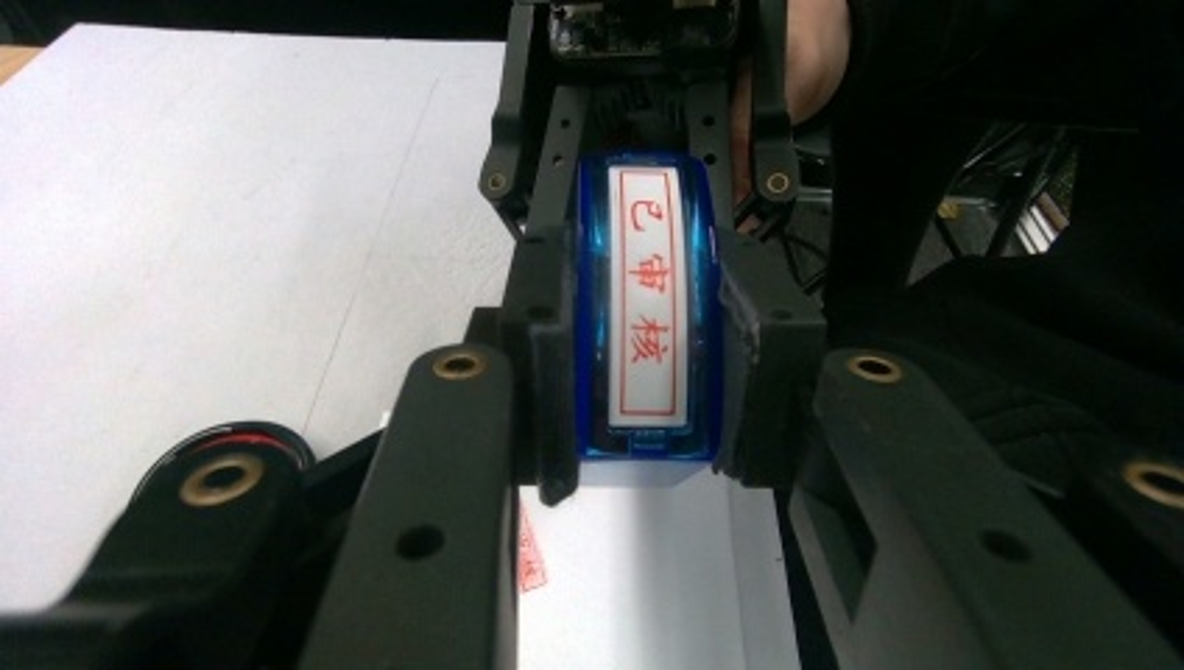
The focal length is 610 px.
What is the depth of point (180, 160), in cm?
37.7
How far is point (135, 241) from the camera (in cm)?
33.0
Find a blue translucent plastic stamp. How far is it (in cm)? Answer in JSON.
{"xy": [646, 302], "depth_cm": 11.0}
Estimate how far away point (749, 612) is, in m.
0.218
